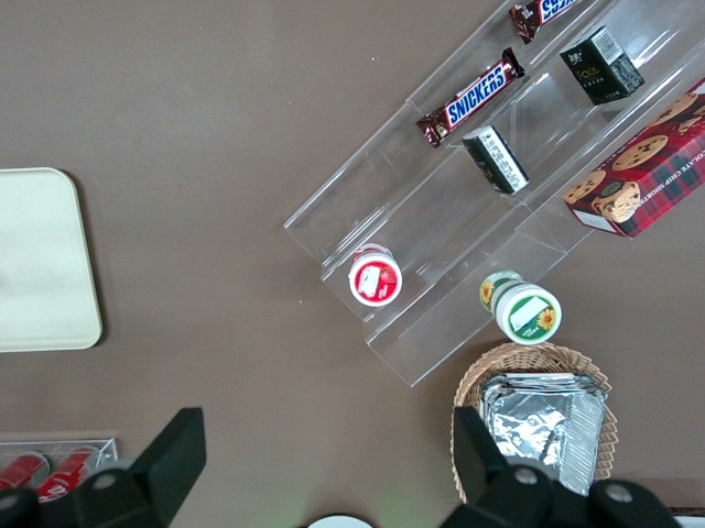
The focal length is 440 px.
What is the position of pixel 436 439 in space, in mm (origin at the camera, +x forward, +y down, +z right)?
(663, 271, 117)

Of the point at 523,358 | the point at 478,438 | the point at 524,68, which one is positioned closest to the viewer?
the point at 478,438

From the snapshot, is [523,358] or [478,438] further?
[523,358]

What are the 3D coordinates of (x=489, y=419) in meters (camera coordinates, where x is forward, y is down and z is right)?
(0.592, 0.215, 0.176)

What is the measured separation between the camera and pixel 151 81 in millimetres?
540

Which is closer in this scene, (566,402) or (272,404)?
(566,402)

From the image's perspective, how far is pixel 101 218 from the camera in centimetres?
57.9

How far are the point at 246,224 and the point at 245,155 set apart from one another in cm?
9.0

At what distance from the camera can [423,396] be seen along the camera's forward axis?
64.8 cm

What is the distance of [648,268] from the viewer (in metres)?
0.602

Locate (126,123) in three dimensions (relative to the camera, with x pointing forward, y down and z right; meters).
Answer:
(0.551, -0.172, -0.292)

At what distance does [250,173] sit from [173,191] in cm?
10.4

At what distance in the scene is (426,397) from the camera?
64.9cm

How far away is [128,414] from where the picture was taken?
651mm

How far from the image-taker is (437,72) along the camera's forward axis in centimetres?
53.9

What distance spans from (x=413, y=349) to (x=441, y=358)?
3.5 cm

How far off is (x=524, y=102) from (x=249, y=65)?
34.3 centimetres

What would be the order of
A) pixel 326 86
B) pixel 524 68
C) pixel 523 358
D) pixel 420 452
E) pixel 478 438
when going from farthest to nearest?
pixel 420 452 > pixel 523 358 > pixel 326 86 > pixel 524 68 > pixel 478 438

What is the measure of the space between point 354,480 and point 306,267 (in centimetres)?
34.6

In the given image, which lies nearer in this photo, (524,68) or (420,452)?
(524,68)

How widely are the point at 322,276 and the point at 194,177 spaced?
0.210 meters

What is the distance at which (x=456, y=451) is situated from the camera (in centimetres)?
14.0

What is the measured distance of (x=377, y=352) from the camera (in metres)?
0.575
